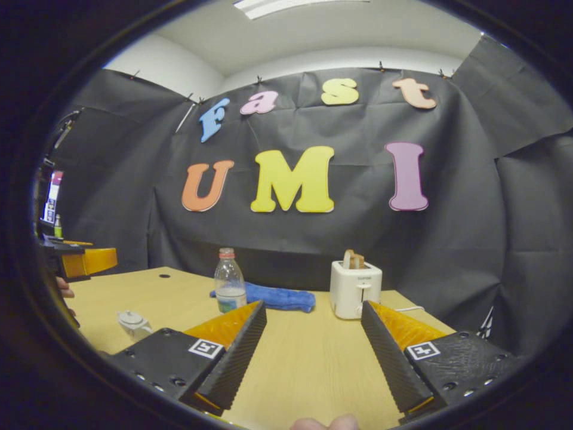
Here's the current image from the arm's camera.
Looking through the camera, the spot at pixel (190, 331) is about 9 cm away.
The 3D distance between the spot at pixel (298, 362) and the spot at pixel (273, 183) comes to 73 cm.
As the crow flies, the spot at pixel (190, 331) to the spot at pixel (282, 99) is 121 cm.
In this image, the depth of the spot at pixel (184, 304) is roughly 49 cm.
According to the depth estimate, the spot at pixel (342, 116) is 78 cm from the camera.
